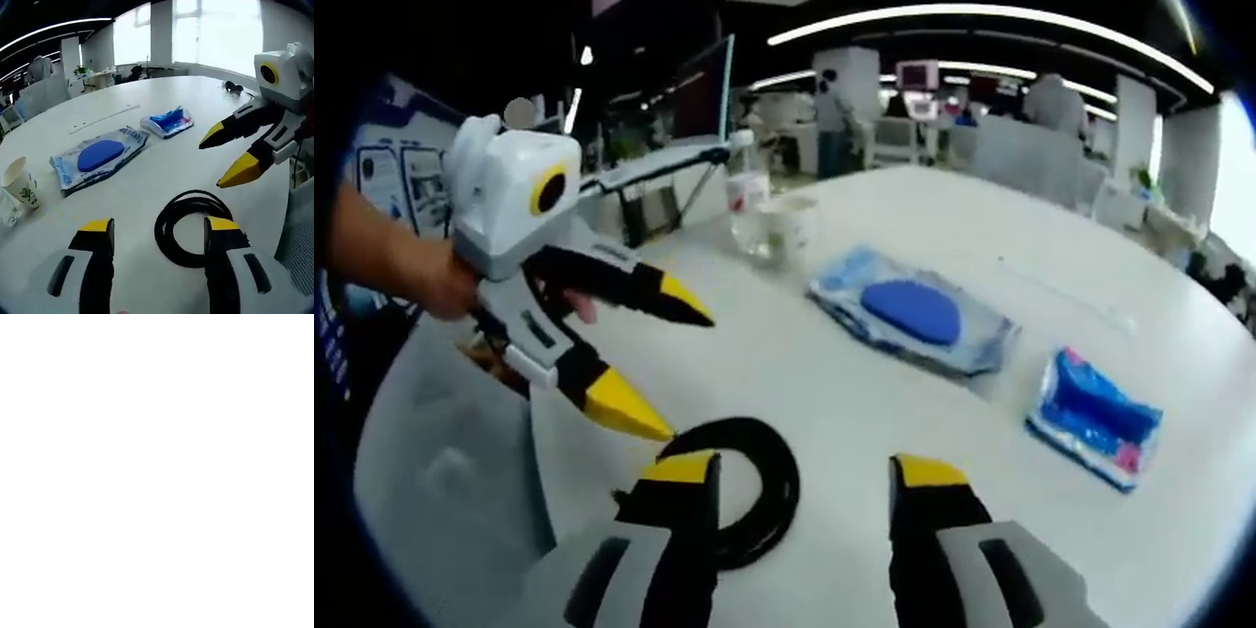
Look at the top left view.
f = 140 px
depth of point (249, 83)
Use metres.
1.605

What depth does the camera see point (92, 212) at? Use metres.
0.185

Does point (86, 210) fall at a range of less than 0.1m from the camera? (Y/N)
N

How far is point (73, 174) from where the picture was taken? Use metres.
0.234

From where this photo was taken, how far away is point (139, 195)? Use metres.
0.213

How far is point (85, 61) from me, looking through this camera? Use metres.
4.342

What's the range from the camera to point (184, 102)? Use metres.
0.575

